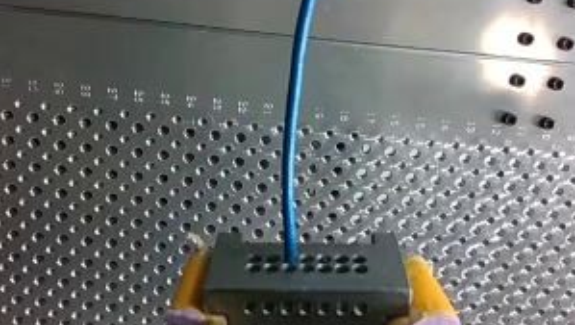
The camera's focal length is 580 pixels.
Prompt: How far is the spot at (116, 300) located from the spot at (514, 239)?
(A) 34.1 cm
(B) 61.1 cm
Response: (A) 34.1 cm

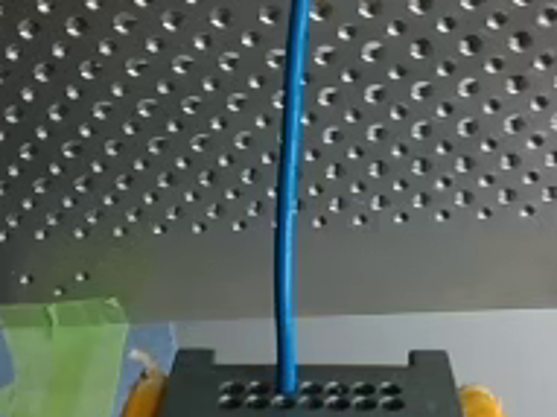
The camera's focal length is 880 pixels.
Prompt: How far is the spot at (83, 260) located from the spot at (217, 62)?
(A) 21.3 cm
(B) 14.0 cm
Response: (B) 14.0 cm

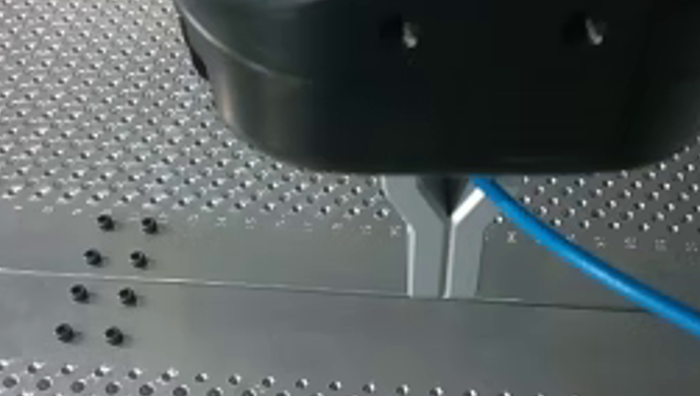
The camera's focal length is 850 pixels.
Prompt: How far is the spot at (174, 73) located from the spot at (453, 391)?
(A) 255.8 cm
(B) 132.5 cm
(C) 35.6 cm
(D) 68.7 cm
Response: (C) 35.6 cm

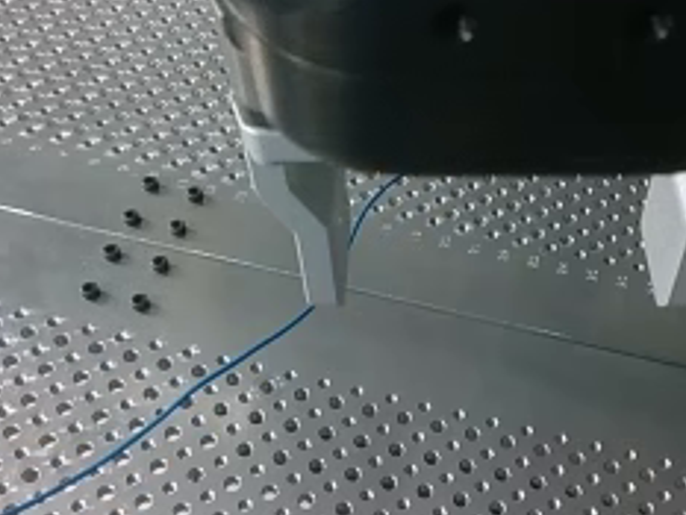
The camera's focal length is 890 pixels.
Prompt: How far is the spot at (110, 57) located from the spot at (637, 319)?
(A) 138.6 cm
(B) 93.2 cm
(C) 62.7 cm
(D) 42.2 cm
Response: (D) 42.2 cm

